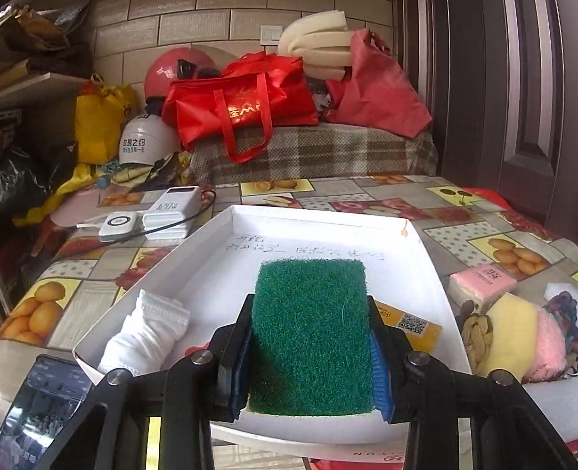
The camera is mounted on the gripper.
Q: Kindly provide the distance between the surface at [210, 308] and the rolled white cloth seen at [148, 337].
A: 8.2 cm
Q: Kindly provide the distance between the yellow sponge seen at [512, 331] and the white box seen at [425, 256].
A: 13.3 cm
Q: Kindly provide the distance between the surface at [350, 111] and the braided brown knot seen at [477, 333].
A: 76.4 cm
